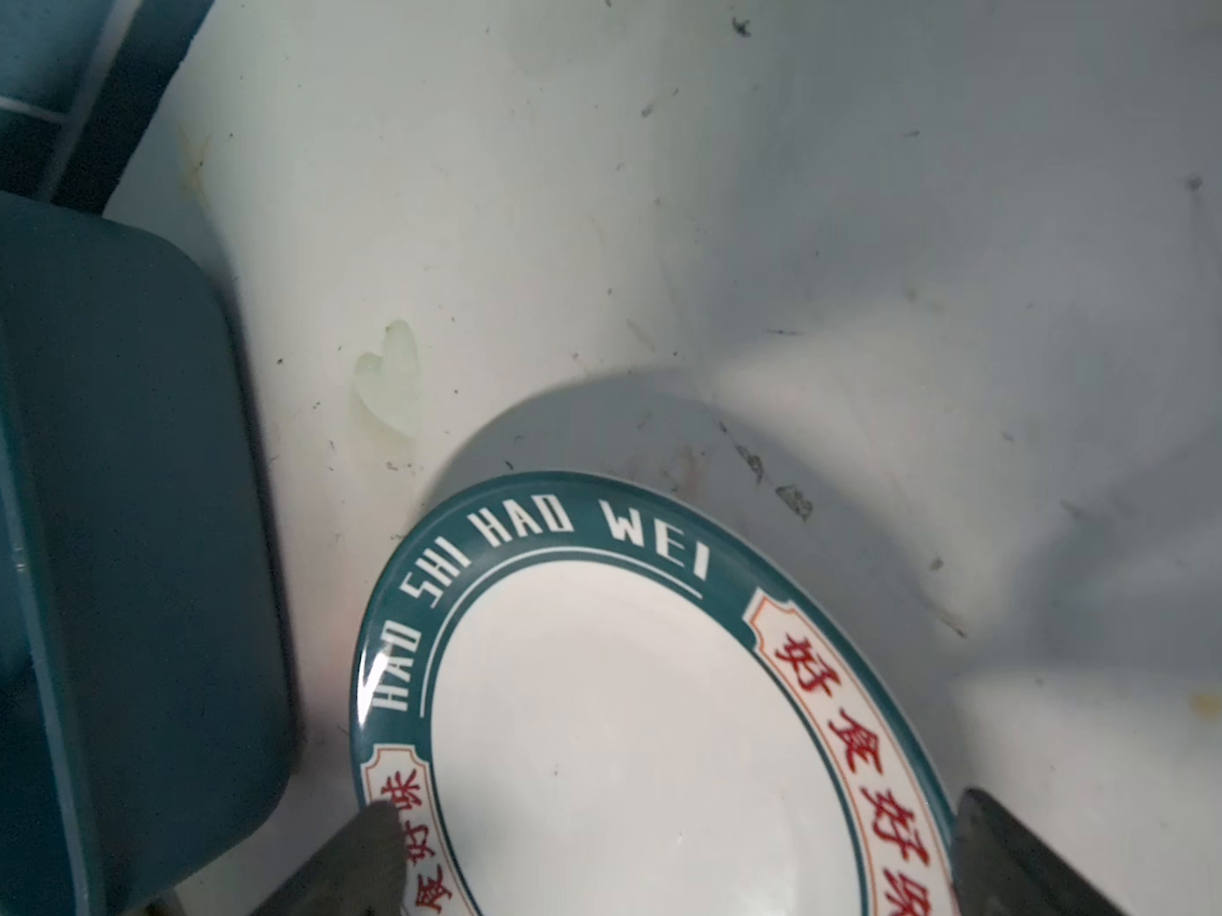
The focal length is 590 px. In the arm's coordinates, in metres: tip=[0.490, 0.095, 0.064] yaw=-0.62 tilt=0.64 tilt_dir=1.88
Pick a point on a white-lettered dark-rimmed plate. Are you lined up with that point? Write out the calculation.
White-lettered dark-rimmed plate: pixel (633, 742)
Spot straight below the gripper: (768, 705)
Error right in the image: about -0.038 m
Error up in the image: about -0.020 m
Image right, in the arm's axes = (cos(yaw), sin(yaw)) = (cos(-0.62), sin(-0.62)) = (0.814, -0.581)
Image up, in the arm's axes = (-sin(yaw), cos(yaw)) = (0.581, 0.814)
Move = error right * image right + error up * image up = -0.038 * (0.814, -0.581) + (-0.020) * (0.581, 0.814) = (-0.043, 0.006) m
Target = tip + move = (0.490, 0.095) + (-0.043, 0.006) = (0.447, 0.101) m
Length of the move = sqrt((-0.043)^2 + 0.006^2) = 0.043 m
Lined up (within 0.02 m)? 0.043 >= 0.02, so no
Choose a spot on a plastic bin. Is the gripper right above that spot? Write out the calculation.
Plastic bin: pixel (36, 468)
Spot straight below the gripper: (768, 705)
Error right in the image: about -0.183 m
Error up in the image: about 0.046 m
Image right, in the arm's axes = (cos(yaw), sin(yaw)) = (cos(-0.62), sin(-0.62)) = (0.814, -0.581)
Image up, in the arm's axes = (-sin(yaw), cos(yaw)) = (0.581, 0.814)
Move = error right * image right + error up * image up = -0.183 * (0.814, -0.581) + 0.046 * (0.581, 0.814) = (-0.122, 0.144) m
Target = tip + move = (0.490, 0.095) + (-0.122, 0.144) = (0.368, 0.239) m
Length of the move = sqrt((-0.122)^2 + 0.144^2) = 0.189 m
Lined up (within 0.02 m)? 0.189 >= 0.02, so no
